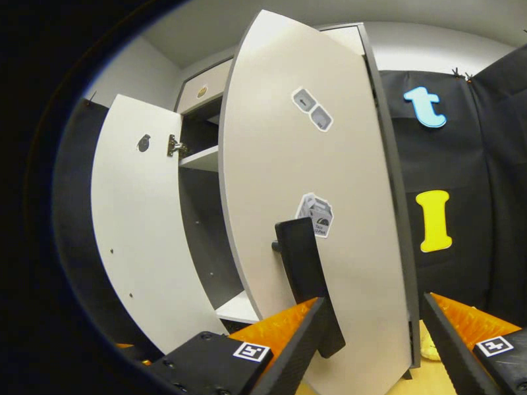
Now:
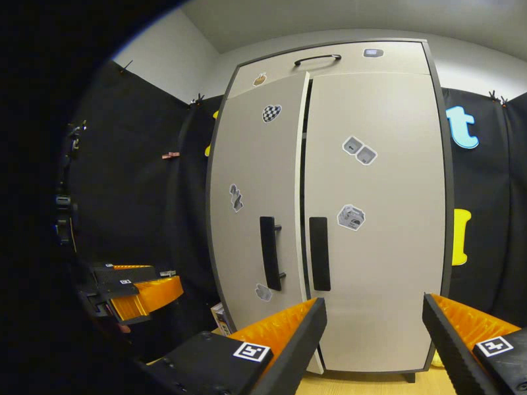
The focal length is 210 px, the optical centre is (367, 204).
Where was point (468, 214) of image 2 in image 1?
[445, 194]
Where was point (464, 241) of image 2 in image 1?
[445, 223]
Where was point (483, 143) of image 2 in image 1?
[452, 120]
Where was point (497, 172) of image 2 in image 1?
[470, 148]
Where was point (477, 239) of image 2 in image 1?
[460, 219]
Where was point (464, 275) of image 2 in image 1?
[453, 258]
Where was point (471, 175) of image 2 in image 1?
[443, 154]
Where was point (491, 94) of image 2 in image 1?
[454, 71]
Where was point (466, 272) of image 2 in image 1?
[454, 255]
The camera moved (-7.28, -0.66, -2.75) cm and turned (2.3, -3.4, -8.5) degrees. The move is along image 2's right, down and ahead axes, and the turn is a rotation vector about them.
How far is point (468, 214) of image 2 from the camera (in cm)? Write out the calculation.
In image 1: (445, 194)
Lens distortion: too large to triangulate
Estimated depth ≈ 104.1 cm
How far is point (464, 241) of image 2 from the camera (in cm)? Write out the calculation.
In image 1: (445, 223)
Lens distortion: too large to triangulate
Estimated depth ≈ 103.4 cm
